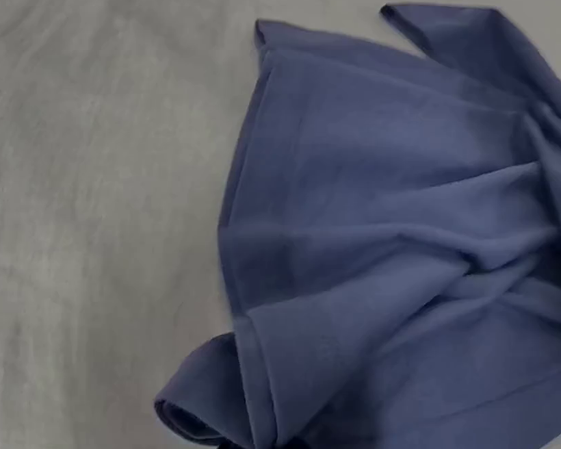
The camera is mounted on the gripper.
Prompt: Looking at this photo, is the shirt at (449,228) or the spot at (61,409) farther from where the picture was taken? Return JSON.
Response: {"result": "shirt at (449,228)"}

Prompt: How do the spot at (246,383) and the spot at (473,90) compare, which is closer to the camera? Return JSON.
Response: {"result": "spot at (246,383)"}

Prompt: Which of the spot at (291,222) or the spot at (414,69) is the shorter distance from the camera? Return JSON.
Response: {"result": "spot at (291,222)"}

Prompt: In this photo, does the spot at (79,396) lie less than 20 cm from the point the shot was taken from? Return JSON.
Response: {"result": true}

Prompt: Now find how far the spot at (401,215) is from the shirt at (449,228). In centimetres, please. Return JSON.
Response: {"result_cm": 2.5}

